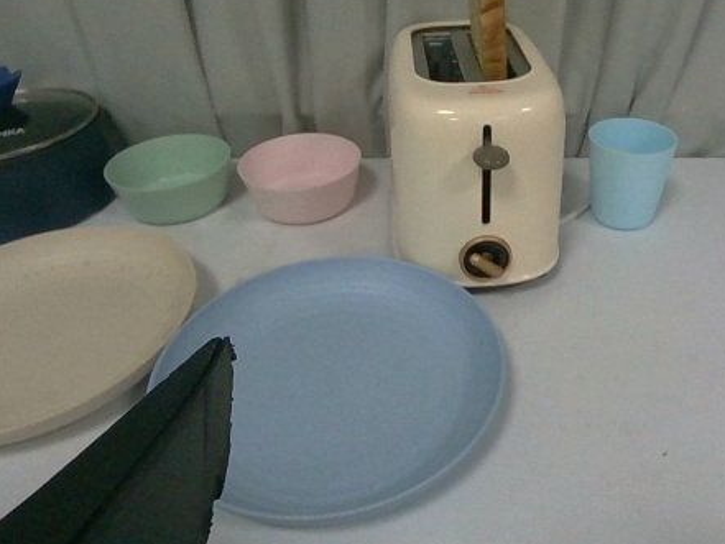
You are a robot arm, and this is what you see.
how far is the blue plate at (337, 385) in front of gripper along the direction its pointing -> 9.2 in
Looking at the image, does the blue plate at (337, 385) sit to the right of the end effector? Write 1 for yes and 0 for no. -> 0
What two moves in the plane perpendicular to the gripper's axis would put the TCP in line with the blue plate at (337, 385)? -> 2.5 in to the left, 10.0 in down
